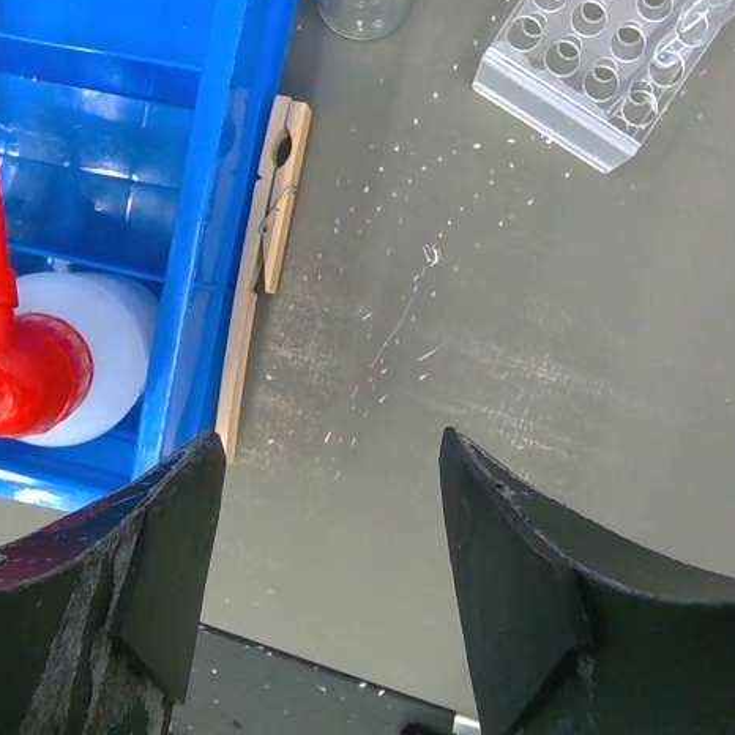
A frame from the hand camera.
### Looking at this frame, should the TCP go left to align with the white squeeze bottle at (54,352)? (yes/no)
Yes

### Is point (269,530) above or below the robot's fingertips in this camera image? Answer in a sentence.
Point (269,530) appears below the robot's fingertips in the camera image.

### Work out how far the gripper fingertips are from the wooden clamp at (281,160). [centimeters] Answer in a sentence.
From the fingertips, the distance to the wooden clamp at (281,160) comes to 19.1 cm.

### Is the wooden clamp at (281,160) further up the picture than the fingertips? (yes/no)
Yes.

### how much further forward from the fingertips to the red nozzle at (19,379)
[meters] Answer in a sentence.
To be level with the red nozzle at (19,379), the gripper must still advance 0.030 m.

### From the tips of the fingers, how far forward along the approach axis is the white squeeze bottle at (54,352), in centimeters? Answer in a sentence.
For the fingertips to be even with the white squeeze bottle at (54,352), the arm must advance 4.4 cm.

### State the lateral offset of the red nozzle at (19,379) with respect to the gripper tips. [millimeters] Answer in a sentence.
The arm's lateral step to align the jaws with the red nozzle at (19,379) is 91 mm to the left.

